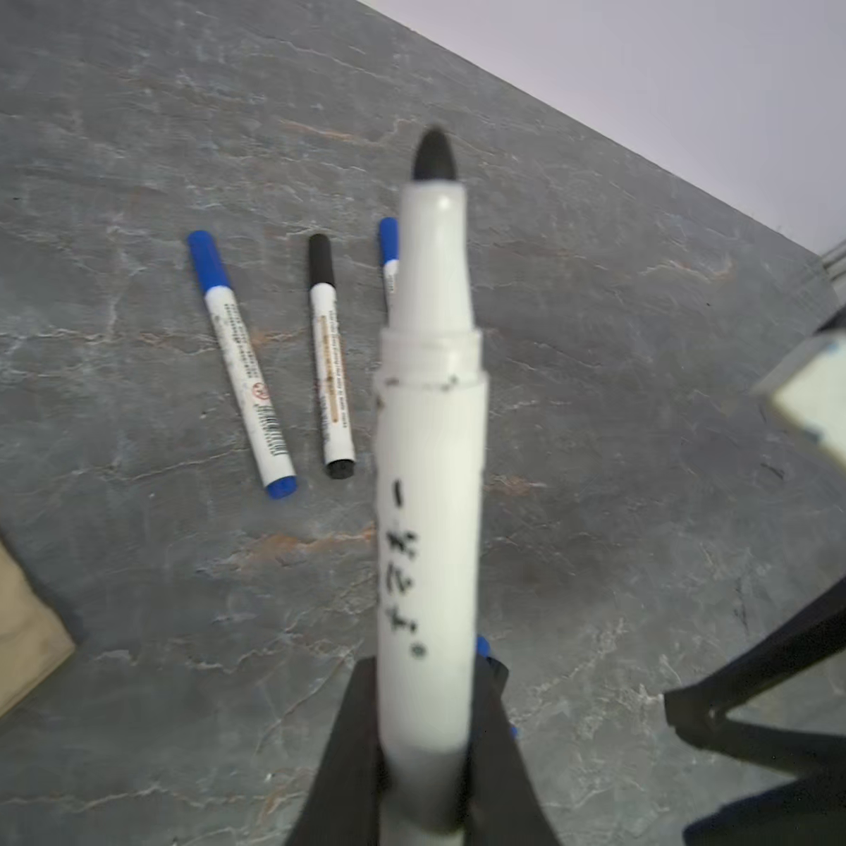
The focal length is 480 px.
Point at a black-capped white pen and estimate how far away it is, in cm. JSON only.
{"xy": [330, 358], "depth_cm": 24.6}
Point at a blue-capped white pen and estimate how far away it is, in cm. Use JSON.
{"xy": [242, 362], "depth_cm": 22.4}
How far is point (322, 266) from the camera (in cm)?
27.1
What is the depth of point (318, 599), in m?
0.209
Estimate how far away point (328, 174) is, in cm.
31.9
